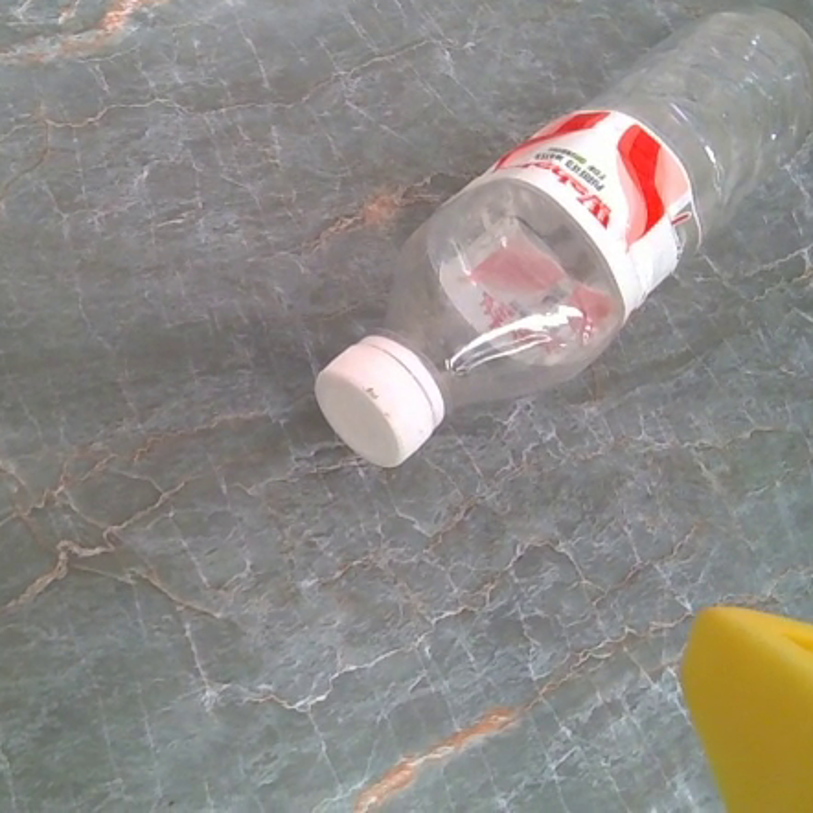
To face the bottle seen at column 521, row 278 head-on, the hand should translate 5 cm to the right and 1 cm up.
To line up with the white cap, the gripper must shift right.
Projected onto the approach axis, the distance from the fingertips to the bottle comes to 12 cm.
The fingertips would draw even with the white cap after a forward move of 9 cm.
